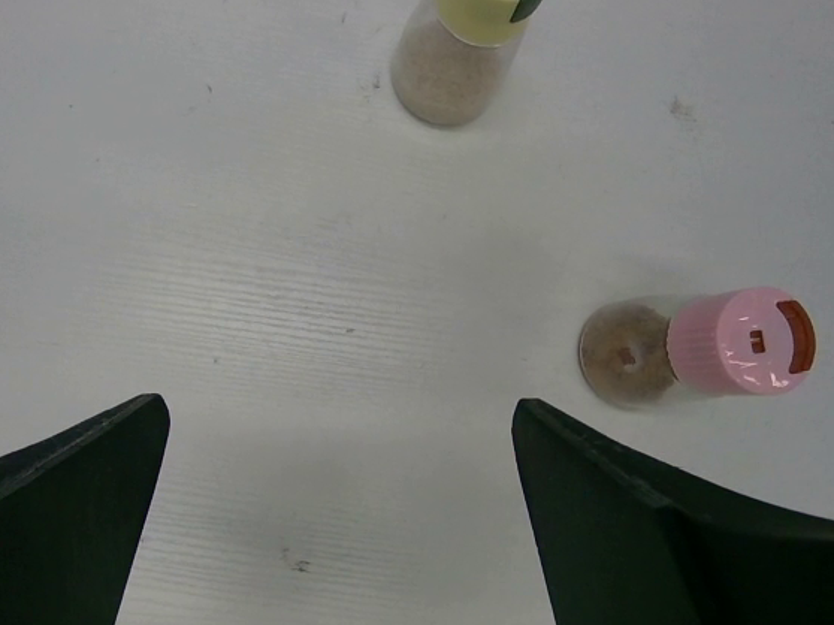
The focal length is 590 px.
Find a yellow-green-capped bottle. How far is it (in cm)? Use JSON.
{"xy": [465, 38], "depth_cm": 26.7}
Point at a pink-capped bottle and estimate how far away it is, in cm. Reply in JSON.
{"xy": [722, 346], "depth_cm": 23.8}
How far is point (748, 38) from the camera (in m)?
0.37
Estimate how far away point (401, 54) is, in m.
0.32
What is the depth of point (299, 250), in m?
0.33
